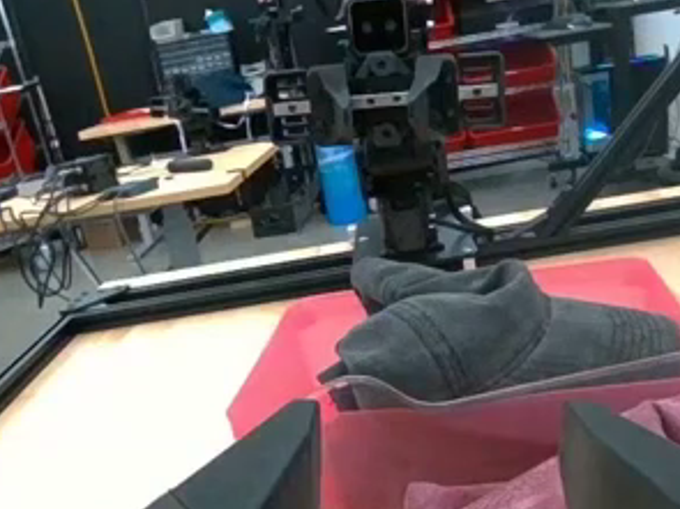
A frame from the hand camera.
more distant: the spot at (x=676, y=90) or the spot at (x=644, y=367) - the spot at (x=676, y=90)
range the spot at (x=238, y=164) to the spot at (x=676, y=90) - 1.6 metres
the spot at (x=605, y=109) depth from viewpoint - 3.5 metres
range to the spot at (x=238, y=164) - 2.2 metres
farther from viewpoint the spot at (x=208, y=185) vs the spot at (x=3, y=137) - the spot at (x=3, y=137)
the spot at (x=86, y=199) z distance from camera - 2.1 metres
3D distance between the spot at (x=208, y=185) and the spot at (x=3, y=137) - 2.5 metres
